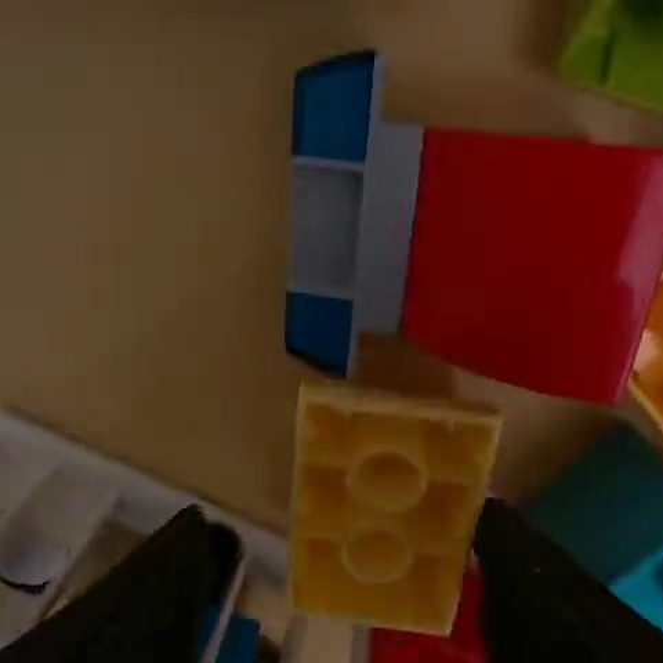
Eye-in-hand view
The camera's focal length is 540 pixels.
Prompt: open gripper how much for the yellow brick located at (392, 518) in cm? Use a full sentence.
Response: A gripper closing on the yellow brick located at (392, 518) needs an opening of about 3.2 cm.

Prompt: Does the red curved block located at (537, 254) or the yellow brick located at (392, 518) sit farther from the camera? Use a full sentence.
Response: Out of the red curved block located at (537, 254) and the yellow brick located at (392, 518), the one further from the camera is the yellow brick.

